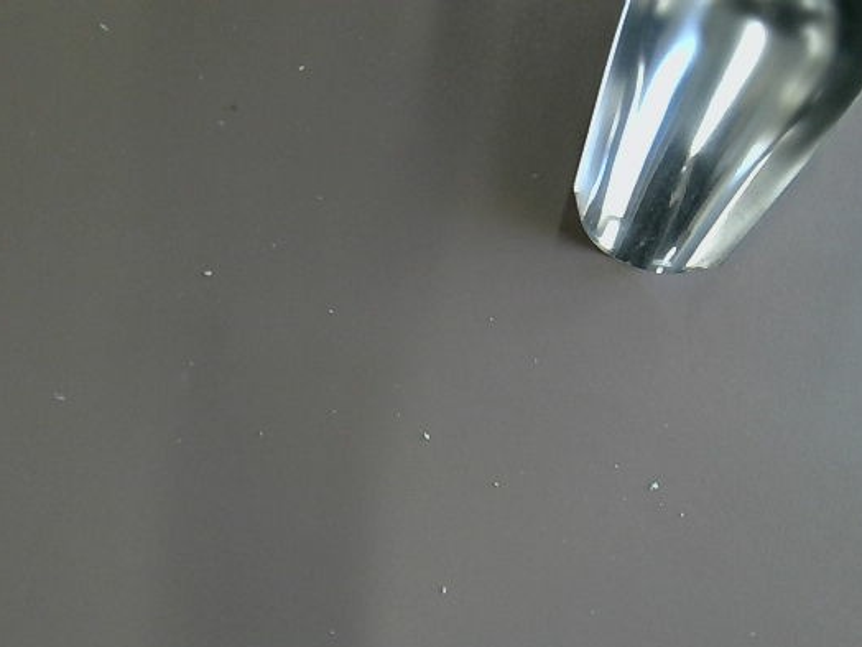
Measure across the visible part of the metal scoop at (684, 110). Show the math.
Actual size ≈ 8.8 cm
Opposite edges: (599, 87), (816, 147)
Apparent size = √((816 - 599)² + (147 - 87)²) = 225 px
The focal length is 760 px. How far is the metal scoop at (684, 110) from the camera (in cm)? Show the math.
Distance = focal length · actual size / apparent size = 760 · 8.8 / 225 = 29.7 cm
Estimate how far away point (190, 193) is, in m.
0.325
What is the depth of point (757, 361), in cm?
33.0
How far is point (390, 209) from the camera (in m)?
0.326
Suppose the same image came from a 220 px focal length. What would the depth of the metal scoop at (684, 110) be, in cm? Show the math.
Distance = focal length · actual size / apparent size = 220 · 8.8 / 225 = 8.6 cm
